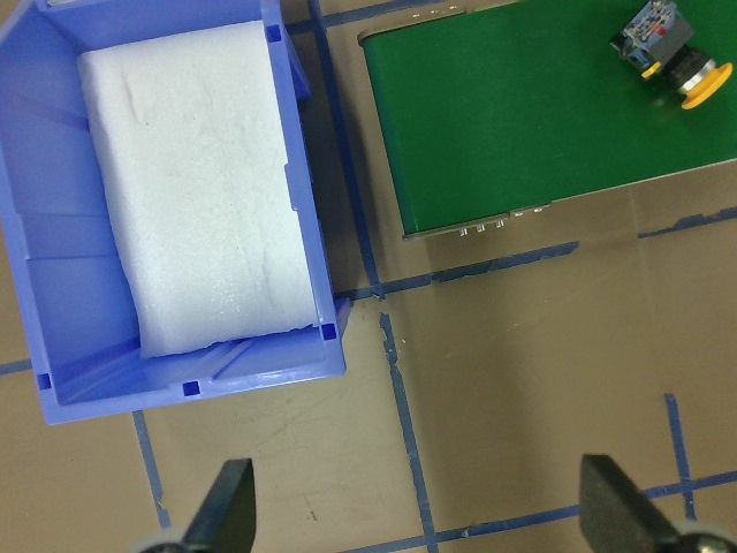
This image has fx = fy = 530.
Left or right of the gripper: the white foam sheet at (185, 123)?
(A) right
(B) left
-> (B)
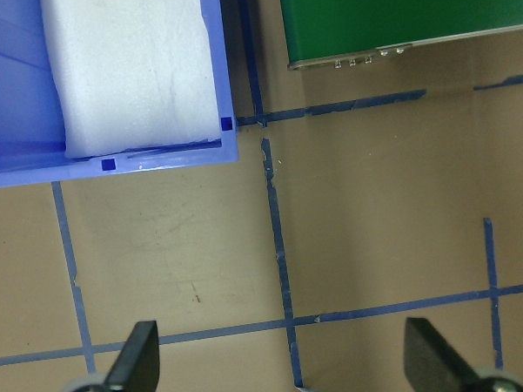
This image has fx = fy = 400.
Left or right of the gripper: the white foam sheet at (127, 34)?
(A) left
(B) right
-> (A)
